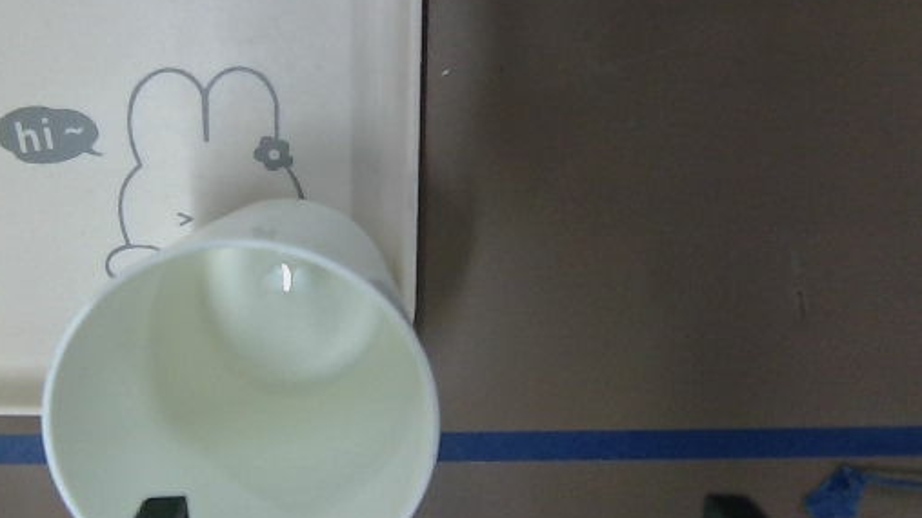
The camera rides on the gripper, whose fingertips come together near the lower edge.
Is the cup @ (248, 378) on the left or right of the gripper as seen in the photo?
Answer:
It's left for the cup @ (248, 378).
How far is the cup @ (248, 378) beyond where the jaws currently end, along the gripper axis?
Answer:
Roughly 8.8 cm.
